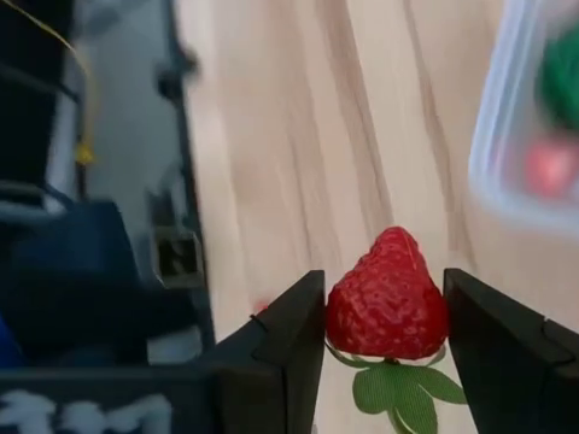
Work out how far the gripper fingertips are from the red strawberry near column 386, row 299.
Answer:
2.1cm
